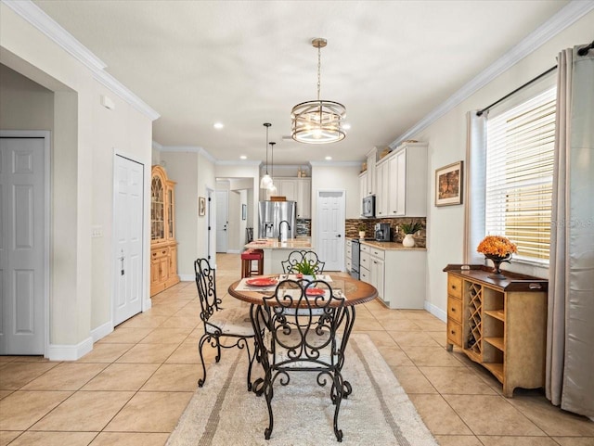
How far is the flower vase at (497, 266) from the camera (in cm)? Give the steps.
Endpoints: (484, 255), (511, 255)
Physical size: about 21.9 cm
Size in the image = 511 - 484 = 27 px
Focal length: about 360 px
Distance from the camera = focal length * physical size / size in the image = 360 * 21.9 / 27 = 292.0 cm
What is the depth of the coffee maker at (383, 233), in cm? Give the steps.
Endpoints: (382, 222), (382, 241)
Physical size: about 35.1 cm
Size in the image = 241 - 222 = 19 px
Distance from the camera = focal length * physical size / size in the image = 360 * 35.1 / 19 = 665.1 cm
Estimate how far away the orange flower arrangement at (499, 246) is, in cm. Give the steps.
Endpoints: (477, 246), (517, 250)
Physical size: about 31.8 cm
Size in the image = sqrt((517 - 477)^2 + (250 - 246)^2) = 40 px
Distance from the camera = focal length * physical size / size in the image = 360 * 31.8 / 40 = 286.2 cm
